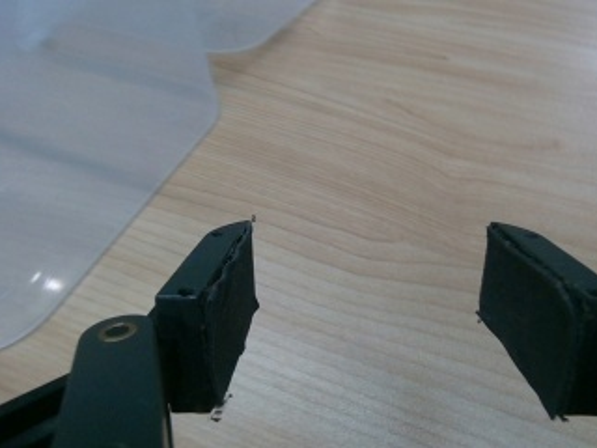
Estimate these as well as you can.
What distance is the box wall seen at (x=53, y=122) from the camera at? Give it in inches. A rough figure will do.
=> 10 inches
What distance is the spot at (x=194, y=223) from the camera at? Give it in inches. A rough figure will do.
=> 8 inches
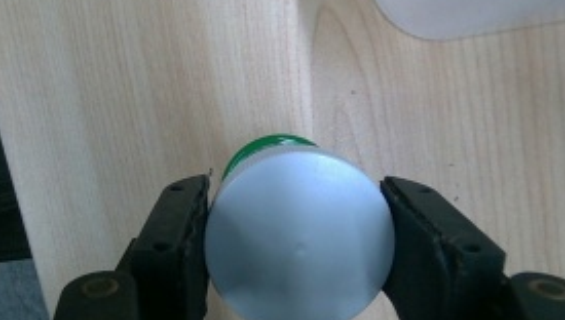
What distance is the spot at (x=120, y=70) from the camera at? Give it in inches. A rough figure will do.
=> 7 inches
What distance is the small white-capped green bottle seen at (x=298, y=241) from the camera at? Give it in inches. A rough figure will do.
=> 3 inches
